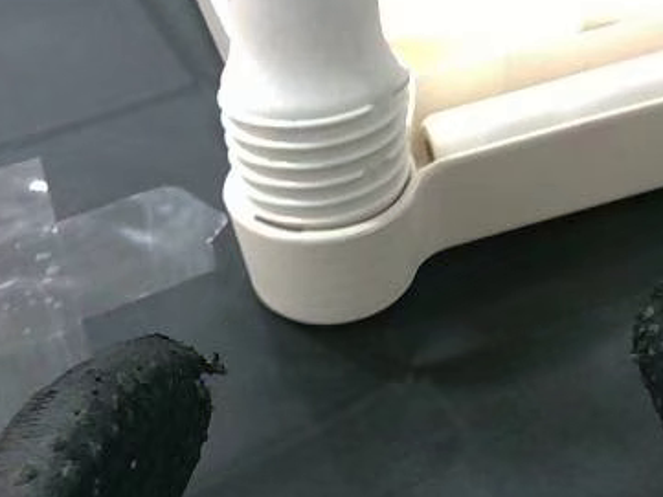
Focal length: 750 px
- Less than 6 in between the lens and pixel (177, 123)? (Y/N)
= N
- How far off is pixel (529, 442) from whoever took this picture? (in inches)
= 8.2
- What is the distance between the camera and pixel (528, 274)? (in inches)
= 10.1
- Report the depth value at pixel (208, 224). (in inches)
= 11.5
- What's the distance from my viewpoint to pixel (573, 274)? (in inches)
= 10.0
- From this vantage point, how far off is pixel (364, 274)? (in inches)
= 8.7
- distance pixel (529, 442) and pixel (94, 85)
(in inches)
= 11.0
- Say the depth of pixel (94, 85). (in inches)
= 15.0
